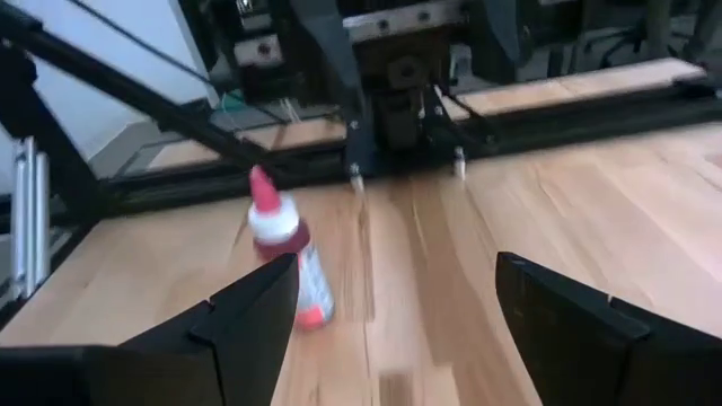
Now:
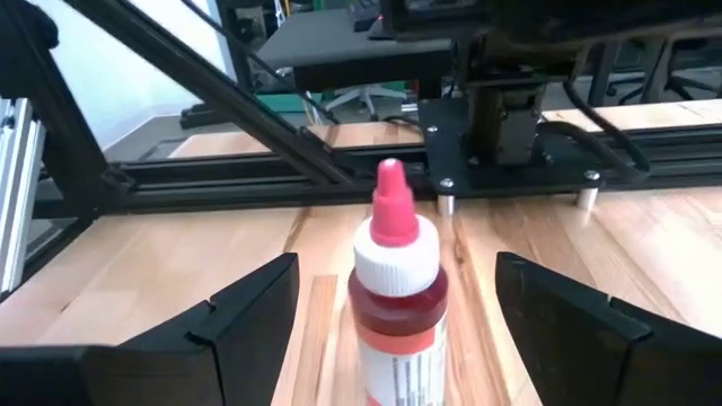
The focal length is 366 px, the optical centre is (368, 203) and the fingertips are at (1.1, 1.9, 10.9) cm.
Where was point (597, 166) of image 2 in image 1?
[464, 143]
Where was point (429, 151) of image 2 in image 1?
[348, 143]
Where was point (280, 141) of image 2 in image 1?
[227, 150]
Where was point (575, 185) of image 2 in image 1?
[448, 159]
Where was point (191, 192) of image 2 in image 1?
[167, 195]
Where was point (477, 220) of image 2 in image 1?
[380, 194]
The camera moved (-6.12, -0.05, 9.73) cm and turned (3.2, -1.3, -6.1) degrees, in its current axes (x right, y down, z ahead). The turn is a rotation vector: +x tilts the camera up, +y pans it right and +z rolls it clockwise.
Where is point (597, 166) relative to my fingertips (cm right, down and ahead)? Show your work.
Same point in image 1: (464, 143)
Lens distortion: small
Corrected for the turn = (464, 143) rotated by (-3.2, 1.3, 6.1) degrees = (477, 174)
Parallax in x = 477 - 597 = -120 px
Pixels from centre = 477 - 368 = 109 px
Depth = (focal length * move right - pixels from centre * move ahead) / parallax = (366 * (-6.12) - 109 * 9.73) / (-120) = (-2239.92 - 1060.57) / (-120) = -3300.49 / (-120) = 27.5 cm
Right of the camera ≈ 17.4 cm
Down from the camera ≈ -2.8 cm
Offset = (right, down, depth) - fingertips = (17.4, -2.8, 27.5) - (1.1, 1.9, 10.9) = (16.3, -4.7, 16.6) cm
Between the fingers? no
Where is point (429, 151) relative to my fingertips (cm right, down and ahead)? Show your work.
Same point in image 1: (348, 143)
Lens distortion: small
Corrected for the turn = (348, 143) rotated by (-3.2, 1.3, 6.1) degrees = (362, 162)
Parallax in x = 362 - 429 = -67 px
Pixels from centre = 362 - 368 = -6 px
Depth = (focal length * move right - pixels from centre * move ahead) / parallax = (366 * (-6.12) - (-6) * 9.73) / (-67) = (-2239.92 - (-58.38)) / (-67) = -2181.54 / (-67) = 32.6 cm
Right of the camera = (x - centre x) * depth / focal length = (429 - 368) * 32.6 / 366 = 5.4 cm
Down from the camera = (y - centre y) * depth / focal length = (151 - 203) * 32.6 / 366 = -4.6 cm
Offset = (right, down, depth) - fingertips = (5.4, -4.6, 32.6) - (1.1, 1.9, 10.9) = (4.3, -6.5, 21.7) cm
Between the fingers? no
